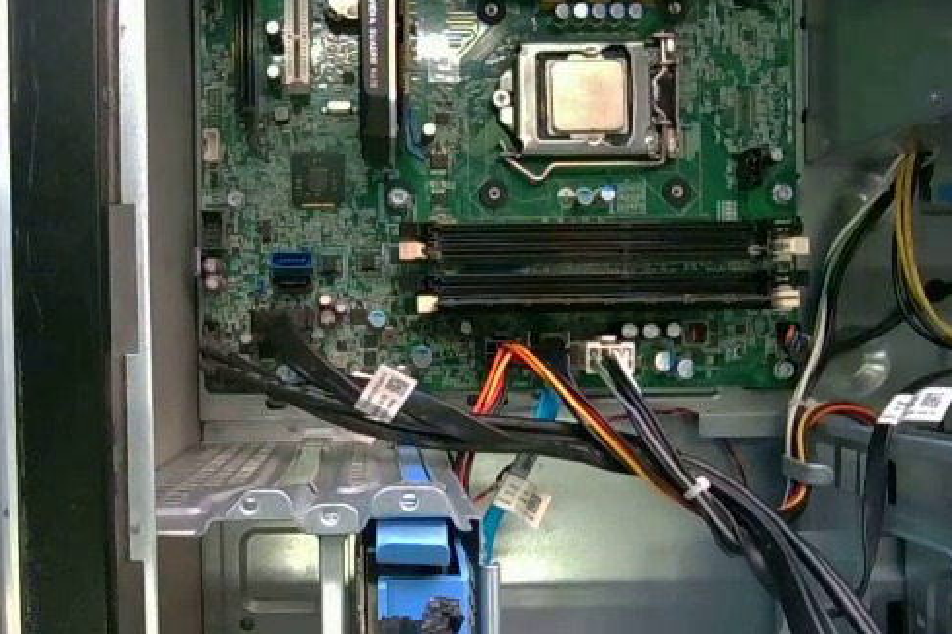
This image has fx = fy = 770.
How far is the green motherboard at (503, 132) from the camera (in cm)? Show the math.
Physical span ~ 24.2 cm
Edge pixels: (201, 132), (797, 132)
Span in the image = 797 - 201 = 596 px
Depth = focal length * physical span / span in the image = 770 * 24.2 / 596 = 31.3 cm
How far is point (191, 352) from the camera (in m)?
0.30
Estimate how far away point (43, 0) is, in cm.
15.6
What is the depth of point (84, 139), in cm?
15.6
